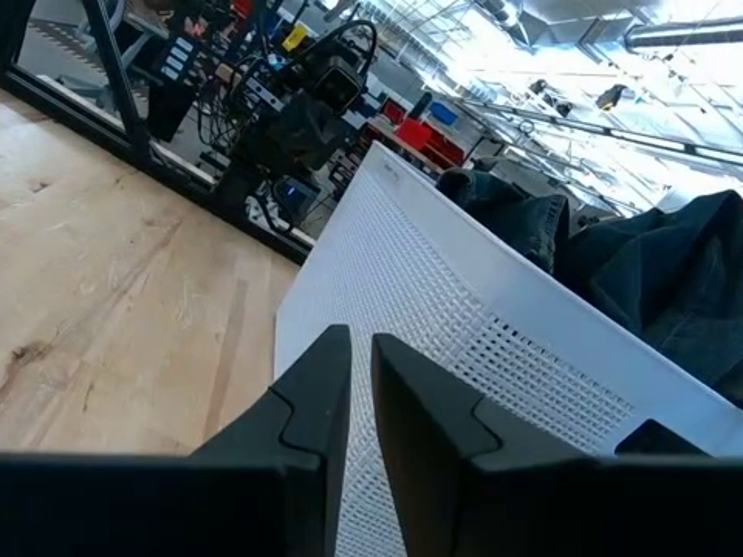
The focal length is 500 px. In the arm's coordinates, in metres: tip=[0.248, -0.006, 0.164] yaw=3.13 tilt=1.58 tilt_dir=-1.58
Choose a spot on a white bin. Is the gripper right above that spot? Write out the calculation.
White bin: pixel (412, 276)
Spot straight below the gripper: below the picture
Error right in the picture ≈ 0.058 m
Error up in the picture ≈ 0.154 m
Picture right, in the arm's axes = (cos(yaw), sin(yaw)) = (cos(3.13), sin(3.13)) = (-1.000, 0.012)
Picture up, in the arm's axes = (-sin(yaw), cos(yaw)) = (-0.012, -1.000)
Move = error right * picture right + error up * picture up = 0.058 * (-1.000, 0.012) + 0.154 * (-0.012, -1.000) = (-0.060, -0.153) m
New position = tip + move = (0.248, -0.006) + (-0.060, -0.153) = (0.188, -0.159) m
Distance to move = sqrt((-0.060)^2 + (-0.153)^2) = 0.164 m
Lined up (within 0.02 m)? 0.164 >= 0.02, so no
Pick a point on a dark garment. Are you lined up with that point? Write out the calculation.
Dark garment: pixel (660, 268)
Spot straight below the gripper: below the picture
Error right in the picture ≈ 0.240 m
Error up in the picture ≈ 0.244 m
Picture right, in the arm's axes = (cos(yaw), sin(yaw)) = (cos(3.13), sin(3.13)) = (-1.000, 0.012)
Picture up, in the arm's axes = (-sin(yaw), cos(yaw)) = (-0.012, -1.000)
Move = error right * picture right + error up * picture up = 0.240 * (-1.000, 0.012) + 0.244 * (-0.012, -1.000) = (-0.243, -0.241) m
New position = tip + move = (0.248, -0.006) + (-0.243, -0.241) = (0.005, -0.247) m
Distance to move = sqrt((-0.243)^2 + (-0.241)^2) = 0.342 m
Lined up (within 0.02 m)? 0.342 >= 0.02, so no
